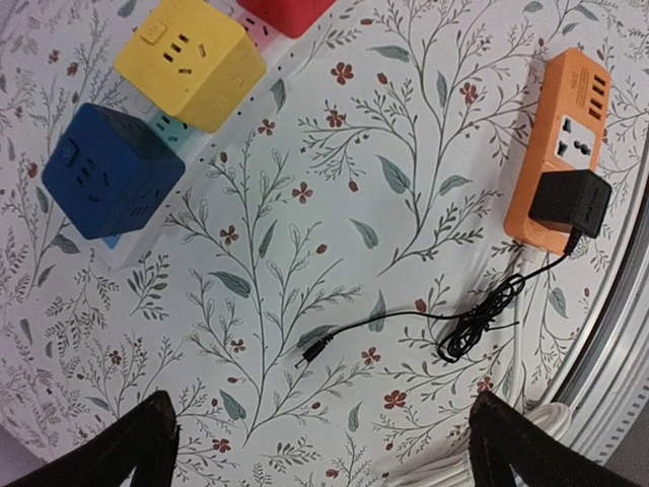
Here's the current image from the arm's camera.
Right now, the black plug seen at (571, 198) is 17.5 centimeters from the gripper tips.
According to the wrist camera, the red cube sits relative to the claw's center line at 13.0 centimeters up.
Measured in the wrist cam image, the orange power strip's vertical distance from the end effector's aim line is 7.0 centimeters up.
